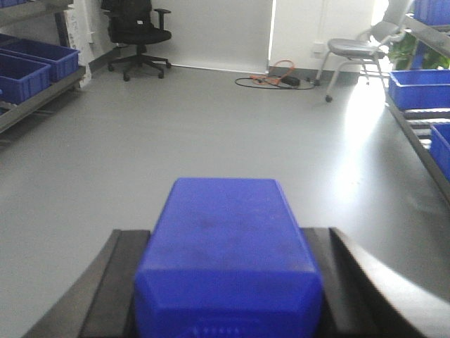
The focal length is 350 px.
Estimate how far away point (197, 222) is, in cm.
9.6
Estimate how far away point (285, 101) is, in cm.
290.2
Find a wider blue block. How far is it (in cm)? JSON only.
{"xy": [227, 270], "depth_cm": 7.7}
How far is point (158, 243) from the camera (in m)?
0.087
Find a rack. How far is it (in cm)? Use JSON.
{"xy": [27, 10], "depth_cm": 218.5}
